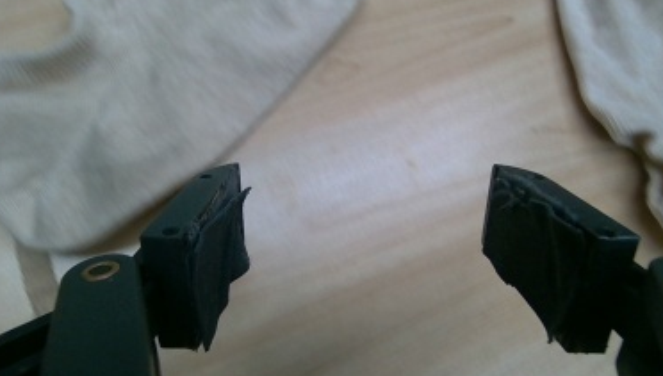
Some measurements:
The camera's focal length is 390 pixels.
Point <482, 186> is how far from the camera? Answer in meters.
0.168
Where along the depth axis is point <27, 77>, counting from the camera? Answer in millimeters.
140
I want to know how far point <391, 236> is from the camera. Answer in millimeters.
152
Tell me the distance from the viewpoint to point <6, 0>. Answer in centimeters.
14.6
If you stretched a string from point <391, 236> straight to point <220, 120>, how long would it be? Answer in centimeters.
8.1
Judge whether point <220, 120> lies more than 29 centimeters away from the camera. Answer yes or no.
no
